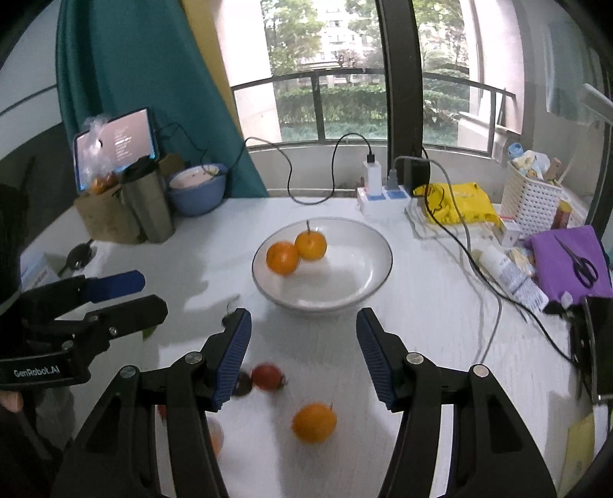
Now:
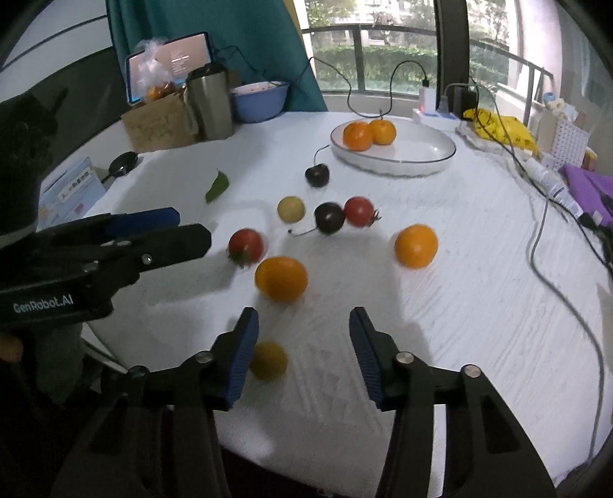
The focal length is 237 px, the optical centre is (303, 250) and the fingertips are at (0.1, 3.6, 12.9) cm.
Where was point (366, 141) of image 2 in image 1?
[292, 262]
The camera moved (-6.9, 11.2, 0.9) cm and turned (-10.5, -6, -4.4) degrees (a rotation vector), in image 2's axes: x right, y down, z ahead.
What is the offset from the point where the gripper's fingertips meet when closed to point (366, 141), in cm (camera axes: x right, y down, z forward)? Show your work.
In image 1: (292, 262)
Lens distortion: too large to triangulate
Depth ≈ 28.6 cm
Right of the camera ≈ 8.6 cm
Down from the camera ≈ -14.6 cm
From the fingertips = (right, down, depth) − fingertips = (8.6, -14.6, 28.6) − (0.1, 3.6, 12.9) = (8.5, -18.2, 15.7) cm
Would closing now pinch that exact spot? no
